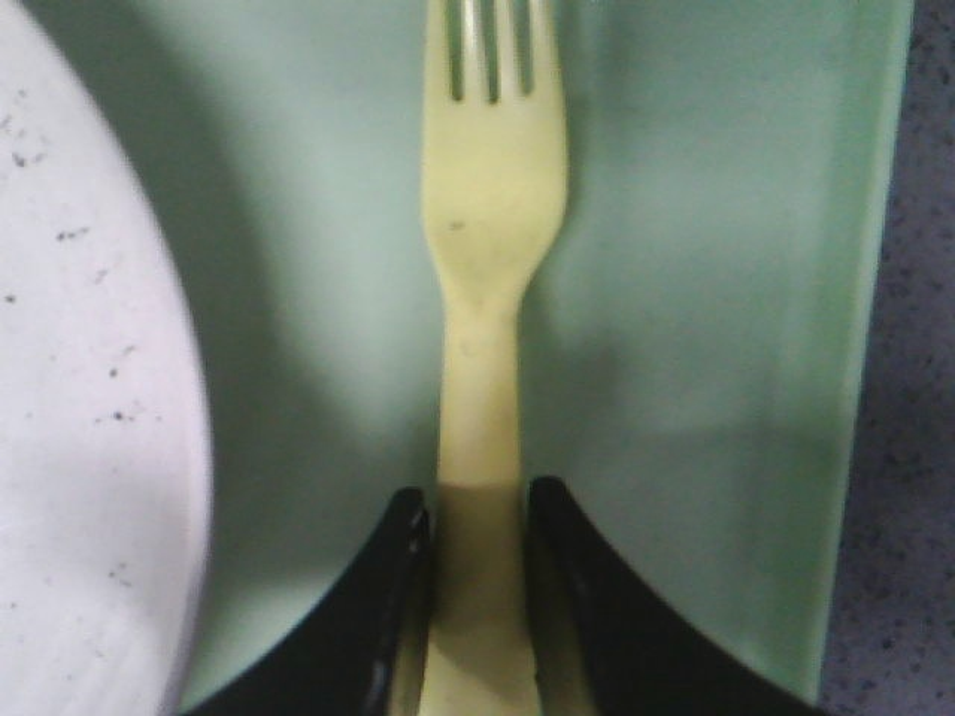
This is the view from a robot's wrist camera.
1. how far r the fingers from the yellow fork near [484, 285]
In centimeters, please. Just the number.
4.1
